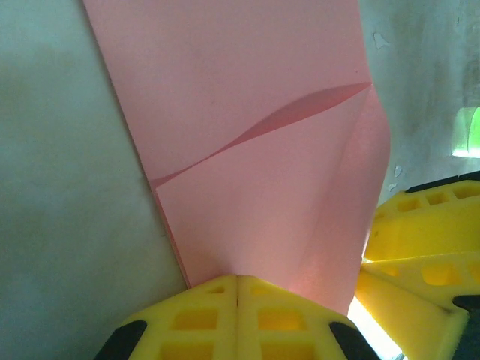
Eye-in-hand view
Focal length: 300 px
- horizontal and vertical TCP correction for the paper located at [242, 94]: Right: 0.001 meters, up: 0.057 meters
